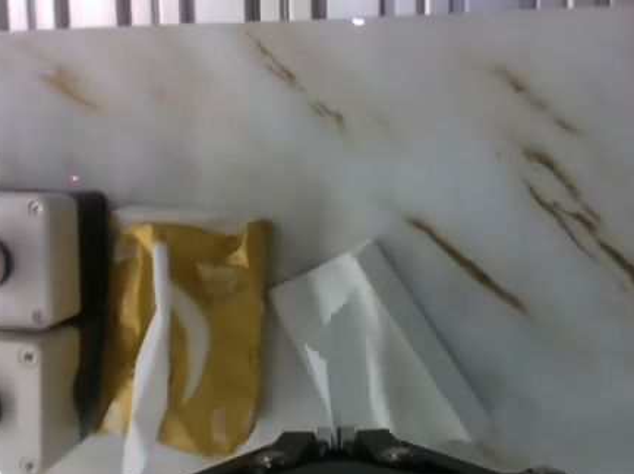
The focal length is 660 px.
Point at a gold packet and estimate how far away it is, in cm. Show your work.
Position in the image: (217, 243)
Endpoints: (108, 326), (260, 338)
Size in pixels = √((260 - 108)² + (338 - 326)²) = 152 px
Physical size ≈ 9.1 cm
Depth = focal length × physical size / size in pixels = 660 × 9.1 / 152 = 39.5 cm
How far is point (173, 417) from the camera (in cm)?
35.7
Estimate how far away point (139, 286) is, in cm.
37.6
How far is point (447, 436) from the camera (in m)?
0.396
